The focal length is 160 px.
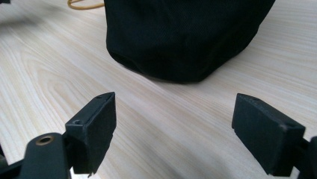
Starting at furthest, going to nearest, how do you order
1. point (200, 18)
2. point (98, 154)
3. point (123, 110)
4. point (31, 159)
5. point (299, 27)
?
point (299, 27)
point (123, 110)
point (200, 18)
point (98, 154)
point (31, 159)

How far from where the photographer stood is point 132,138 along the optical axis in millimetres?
141

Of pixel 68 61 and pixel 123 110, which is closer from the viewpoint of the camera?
pixel 123 110

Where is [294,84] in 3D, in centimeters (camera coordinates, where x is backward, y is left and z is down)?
(-15.0, -12.7, -0.5)

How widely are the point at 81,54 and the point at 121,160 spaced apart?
0.174 metres

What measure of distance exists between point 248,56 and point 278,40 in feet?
0.155

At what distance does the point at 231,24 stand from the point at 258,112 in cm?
8.2

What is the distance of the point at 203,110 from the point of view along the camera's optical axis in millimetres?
147

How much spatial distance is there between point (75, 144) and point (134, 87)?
0.118 metres

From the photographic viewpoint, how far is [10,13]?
407mm

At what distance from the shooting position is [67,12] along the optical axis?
1.160 ft

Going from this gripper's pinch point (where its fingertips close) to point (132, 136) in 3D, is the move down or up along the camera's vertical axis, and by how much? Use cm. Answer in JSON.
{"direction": "down", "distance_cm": 3.2}

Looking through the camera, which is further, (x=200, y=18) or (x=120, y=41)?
(x=120, y=41)

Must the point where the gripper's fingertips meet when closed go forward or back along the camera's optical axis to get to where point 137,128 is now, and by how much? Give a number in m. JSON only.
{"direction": "forward", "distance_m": 0.034}

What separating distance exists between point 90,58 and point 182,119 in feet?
0.524

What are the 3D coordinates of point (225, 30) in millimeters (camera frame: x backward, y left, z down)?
(-129, -54, -48)

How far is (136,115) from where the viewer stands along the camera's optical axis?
0.510 ft

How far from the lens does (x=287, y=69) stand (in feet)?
0.532

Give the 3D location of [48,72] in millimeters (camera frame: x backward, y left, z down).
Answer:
(-222, 151, -24)

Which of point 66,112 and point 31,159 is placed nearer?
point 31,159

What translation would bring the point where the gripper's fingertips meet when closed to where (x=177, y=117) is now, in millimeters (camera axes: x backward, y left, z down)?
(-34, -9, 17)

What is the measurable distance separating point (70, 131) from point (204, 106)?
116mm

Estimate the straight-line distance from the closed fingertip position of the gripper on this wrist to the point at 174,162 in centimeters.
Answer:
4.9

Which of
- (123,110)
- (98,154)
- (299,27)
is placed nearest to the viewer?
(98,154)

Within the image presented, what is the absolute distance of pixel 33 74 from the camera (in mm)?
224

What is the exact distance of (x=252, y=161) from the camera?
115 mm

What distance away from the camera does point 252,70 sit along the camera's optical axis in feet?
0.553
